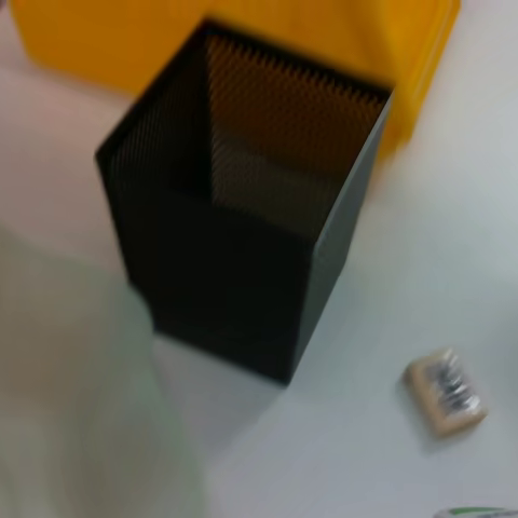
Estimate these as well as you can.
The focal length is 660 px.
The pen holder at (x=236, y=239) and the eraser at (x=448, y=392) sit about 12.5 centimeters from each other.
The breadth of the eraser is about 2.4 centimeters.
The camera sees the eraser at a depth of 27.5 centimeters.
